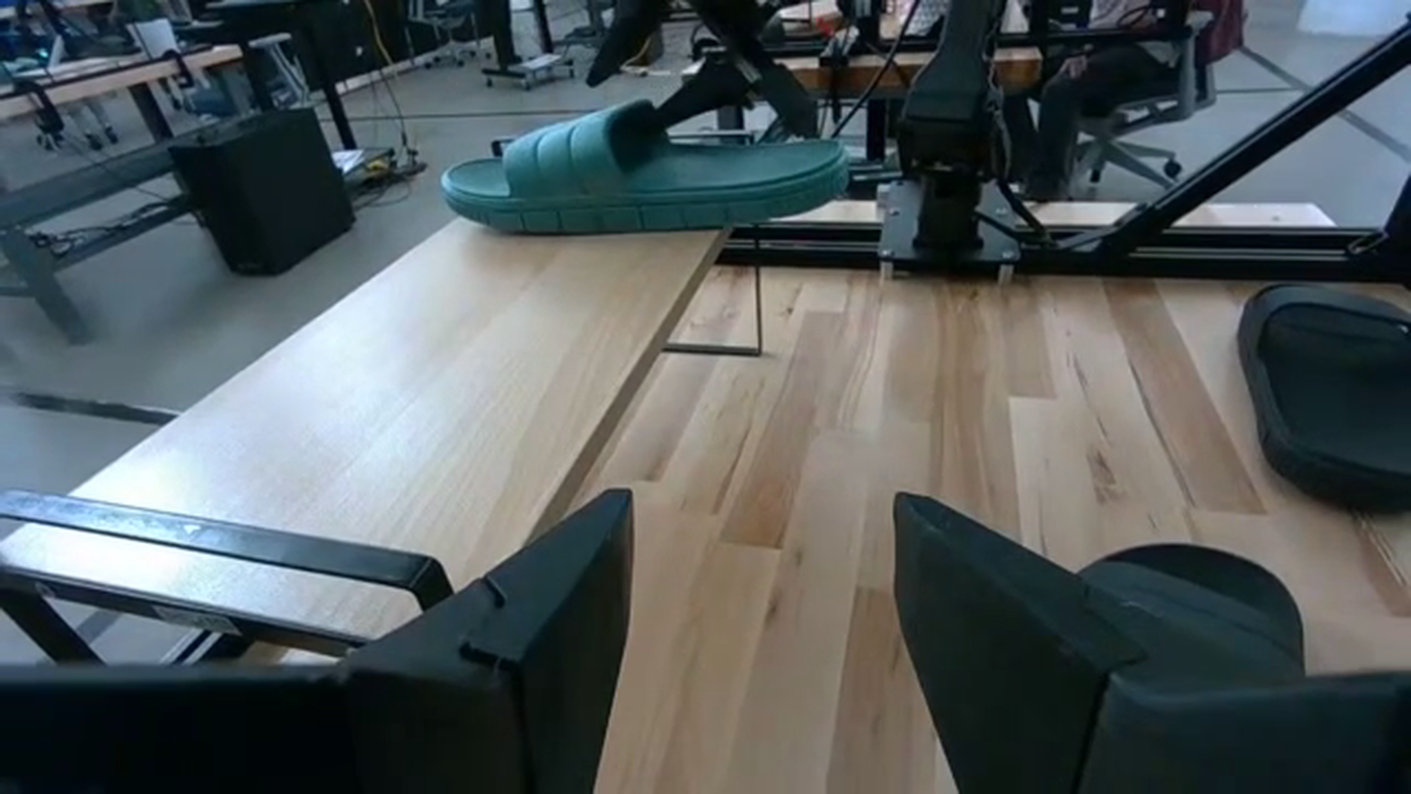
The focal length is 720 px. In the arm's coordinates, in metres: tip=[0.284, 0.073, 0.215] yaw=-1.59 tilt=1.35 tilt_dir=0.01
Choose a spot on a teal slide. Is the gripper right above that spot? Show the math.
Teal slide: pixel (596, 175)
Spot straight below the gripper: below the picture
Gap right in the picture ≈ -0.086 m
Gap up in the picture ≈ 0.355 m
Picture right, in the arm's axes = (cos(yaw), sin(yaw)) = (cos(-1.59), sin(-1.59)) = (-0.019, -1.000)
Picture up, in the arm's axes = (-sin(yaw), cos(yaw)) = (1.000, -0.019)
Move = gap right × picture right + gap up × picture up = -0.086 × (-0.019, -1.000) + 0.355 × (1.000, -0.019) = (0.357, 0.079) m
Target = tip + move = (0.284, 0.073) + (0.357, 0.079) = (0.641, 0.152) m
Length of the move = √(0.357² + 0.079²) = 0.366 m
Lined up (within 0.02 m)? 0.366 ≥ 0.02, so no
